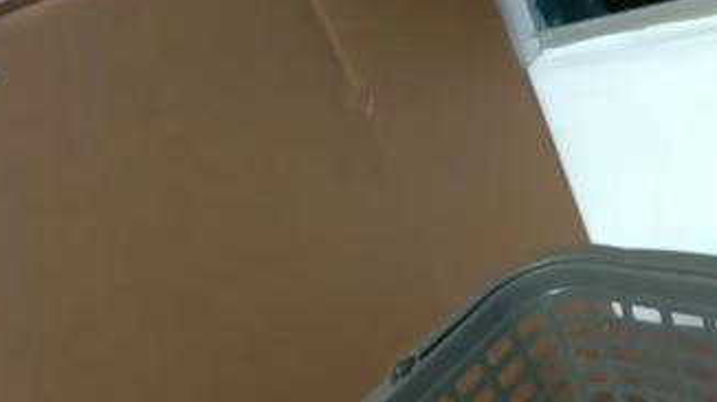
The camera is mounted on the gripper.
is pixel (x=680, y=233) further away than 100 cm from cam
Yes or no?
No
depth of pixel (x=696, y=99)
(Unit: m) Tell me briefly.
Pixel (x=696, y=99) lies at roughly 0.668 m from the camera.
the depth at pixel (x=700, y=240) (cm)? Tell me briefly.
Measured from the camera, pixel (x=700, y=240) is 74.2 cm away.
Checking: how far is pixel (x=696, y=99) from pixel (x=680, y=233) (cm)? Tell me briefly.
Straight-line distance, pixel (x=696, y=99) to pixel (x=680, y=233): 16.6 cm.
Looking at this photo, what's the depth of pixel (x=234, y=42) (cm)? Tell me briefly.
The distance between the lens and pixel (x=234, y=42) is 59.2 cm.
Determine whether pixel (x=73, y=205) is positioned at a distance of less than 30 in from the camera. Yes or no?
Yes
